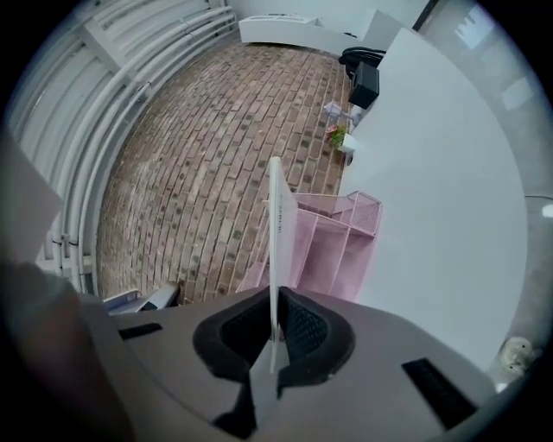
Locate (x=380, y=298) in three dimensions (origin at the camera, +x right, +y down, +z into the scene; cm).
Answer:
(20.6, 15.8, 19.9)

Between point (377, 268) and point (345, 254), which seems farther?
point (345, 254)

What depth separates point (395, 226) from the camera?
0.222 m

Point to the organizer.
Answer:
(333, 246)

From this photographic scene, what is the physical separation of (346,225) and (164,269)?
2.900 feet

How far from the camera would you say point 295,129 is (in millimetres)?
636

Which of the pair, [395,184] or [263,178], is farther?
[263,178]

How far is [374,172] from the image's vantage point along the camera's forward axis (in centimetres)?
34.0

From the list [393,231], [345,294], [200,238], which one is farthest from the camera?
[200,238]

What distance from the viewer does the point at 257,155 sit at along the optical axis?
0.621 meters

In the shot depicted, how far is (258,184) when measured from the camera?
609 mm

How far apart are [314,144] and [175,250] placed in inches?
36.83

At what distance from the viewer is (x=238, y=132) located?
63.1cm

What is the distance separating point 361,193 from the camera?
276 millimetres

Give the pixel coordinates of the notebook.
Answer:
(274, 233)

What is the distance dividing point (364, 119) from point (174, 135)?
3.603 feet

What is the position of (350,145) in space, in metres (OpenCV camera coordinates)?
(0.330, -0.344, 0.506)

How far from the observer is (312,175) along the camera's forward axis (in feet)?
2.022

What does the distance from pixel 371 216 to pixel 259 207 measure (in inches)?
17.82
